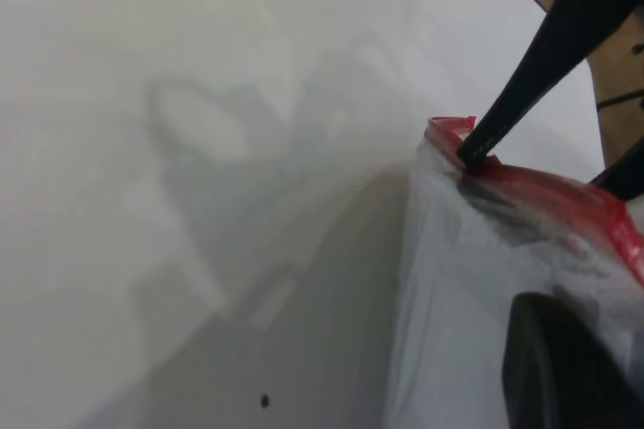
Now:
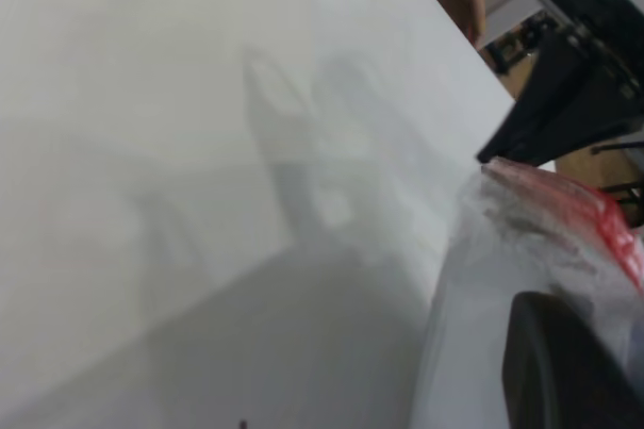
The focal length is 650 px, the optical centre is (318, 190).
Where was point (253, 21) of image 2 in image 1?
out of view
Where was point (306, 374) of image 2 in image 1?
[328, 338]
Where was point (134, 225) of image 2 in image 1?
[120, 206]
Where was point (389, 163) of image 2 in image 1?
[402, 97]
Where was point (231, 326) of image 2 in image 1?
[240, 299]
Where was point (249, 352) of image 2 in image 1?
[263, 324]
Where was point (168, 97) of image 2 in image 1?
[145, 60]
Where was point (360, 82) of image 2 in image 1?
[362, 12]
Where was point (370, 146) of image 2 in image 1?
[380, 82]
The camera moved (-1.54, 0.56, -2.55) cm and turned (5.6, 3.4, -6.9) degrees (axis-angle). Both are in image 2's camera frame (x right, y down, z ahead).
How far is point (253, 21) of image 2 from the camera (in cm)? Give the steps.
Same point in image 1: out of view, so can't triangulate
Depth by eye ≈ 39.9 cm
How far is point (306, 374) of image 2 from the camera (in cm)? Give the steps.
Same point in image 1: (328, 338)
Lens distortion: small
Without the rotation = (328, 338) rotated by (-5.6, -3.4, 6.9) degrees = (267, 405)
Disparity in x = 267 - 306 = -39 px
Pixels from centre = 267 - 318 = -51 px
Depth = (focal length × move right - pixels from centre × move ahead) / disparity = (650 × (-1.54) - (-51) × (-2.55)) / (-39) = (-1001 - 130.05) / (-39) = -1131.05 / (-39) = 29.0 cm
